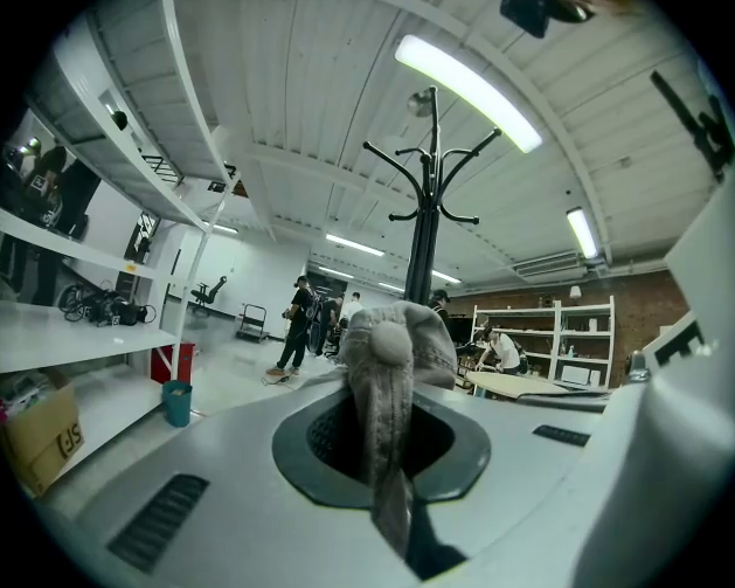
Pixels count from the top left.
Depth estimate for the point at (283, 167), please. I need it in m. 2.047 m, roughly.
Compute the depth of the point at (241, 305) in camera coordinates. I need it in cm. About 365.9 cm from the camera.
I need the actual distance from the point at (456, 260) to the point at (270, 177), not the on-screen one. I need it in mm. I get 3900 mm.
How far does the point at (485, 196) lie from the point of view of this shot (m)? It's roughly 1.796 m from the lens.
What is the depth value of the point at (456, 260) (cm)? Around 361.0 cm.
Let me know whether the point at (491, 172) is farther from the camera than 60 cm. Yes.
